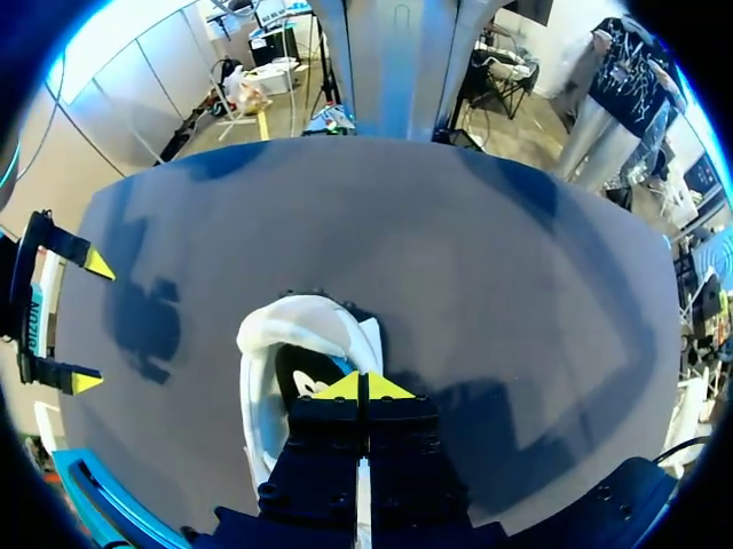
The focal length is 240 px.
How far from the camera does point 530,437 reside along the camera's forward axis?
0.551 ft

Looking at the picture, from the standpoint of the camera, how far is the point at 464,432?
17.8 centimetres

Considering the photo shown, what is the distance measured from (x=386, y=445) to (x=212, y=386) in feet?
0.718

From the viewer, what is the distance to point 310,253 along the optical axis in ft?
0.767

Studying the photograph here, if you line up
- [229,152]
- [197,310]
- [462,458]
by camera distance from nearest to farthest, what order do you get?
[462,458]
[197,310]
[229,152]

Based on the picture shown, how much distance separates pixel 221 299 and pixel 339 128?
88.6 cm

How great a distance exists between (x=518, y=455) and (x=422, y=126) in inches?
28.28

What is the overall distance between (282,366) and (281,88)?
7.482 ft

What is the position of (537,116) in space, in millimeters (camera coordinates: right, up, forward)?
(1626, 1544, 1429)

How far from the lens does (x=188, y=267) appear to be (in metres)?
0.236

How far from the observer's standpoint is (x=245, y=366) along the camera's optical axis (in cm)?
11.9

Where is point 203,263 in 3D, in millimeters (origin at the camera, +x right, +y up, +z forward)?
(-187, 19, 236)

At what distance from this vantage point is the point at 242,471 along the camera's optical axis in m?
0.168

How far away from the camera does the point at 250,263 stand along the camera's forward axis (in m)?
0.233

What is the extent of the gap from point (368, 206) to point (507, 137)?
1.742 meters

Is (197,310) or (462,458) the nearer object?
(462,458)

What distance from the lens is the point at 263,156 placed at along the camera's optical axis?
0.917ft

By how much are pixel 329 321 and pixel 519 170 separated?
328mm

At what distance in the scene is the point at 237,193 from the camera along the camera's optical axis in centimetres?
26.2

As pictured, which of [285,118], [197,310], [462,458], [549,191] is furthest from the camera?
[285,118]

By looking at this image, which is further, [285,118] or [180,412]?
[285,118]

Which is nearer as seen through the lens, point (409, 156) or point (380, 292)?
point (380, 292)

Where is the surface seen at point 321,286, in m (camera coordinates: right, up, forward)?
(-0.040, -0.006, 0.223)
